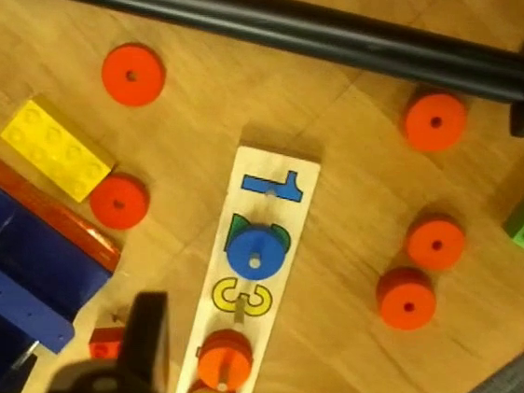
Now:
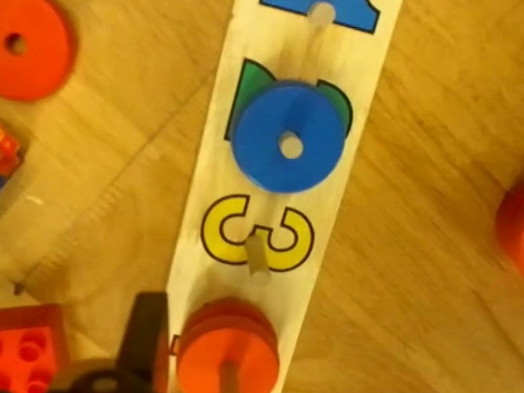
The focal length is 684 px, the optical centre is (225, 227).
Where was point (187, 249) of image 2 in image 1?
[205, 304]
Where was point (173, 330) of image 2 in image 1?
[197, 345]
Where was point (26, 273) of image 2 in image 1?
[119, 310]
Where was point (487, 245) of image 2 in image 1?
[370, 303]
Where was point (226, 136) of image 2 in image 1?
[224, 249]
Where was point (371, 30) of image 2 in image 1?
[298, 200]
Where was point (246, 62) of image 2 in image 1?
[234, 214]
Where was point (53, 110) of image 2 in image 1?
[135, 231]
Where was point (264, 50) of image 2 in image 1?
[243, 210]
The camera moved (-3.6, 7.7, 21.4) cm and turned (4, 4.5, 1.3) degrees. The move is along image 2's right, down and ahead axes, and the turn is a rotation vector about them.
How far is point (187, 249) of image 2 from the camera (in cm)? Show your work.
In image 1: (205, 304)
Lens distortion: small
Without the rotation = (205, 304) rotated by (-4, -4.5, -1.3) degrees = (153, 354)
Shift in y = 354 - 249 = 105 px
Pixels from centre = 354 - 227 = 127 px
Depth = (focal length * move down - pixels from centre * move ahead) / shift = (684 * 7.7 - 127 * 21.4) / 105 = (5266.8 - 2717.8) / 105 = 2549 / 105 = 24.3 cm
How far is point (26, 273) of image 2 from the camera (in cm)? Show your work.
In image 1: (119, 310)
Lens distortion: small
Without the rotation = (119, 310) rotated by (-4, -4.5, -1.3) degrees = (64, 364)
Shift in y = 364 - 273 = 91 px
Pixels from centre = 364 - 227 = 137 px
Depth = (focal length * move down - pixels from centre * move ahead) / shift = (684 * 7.7 - 137 * 21.4) / 91 = (5266.8 - 2931.8) / 91 = 2335 / 91 = 25.7 cm
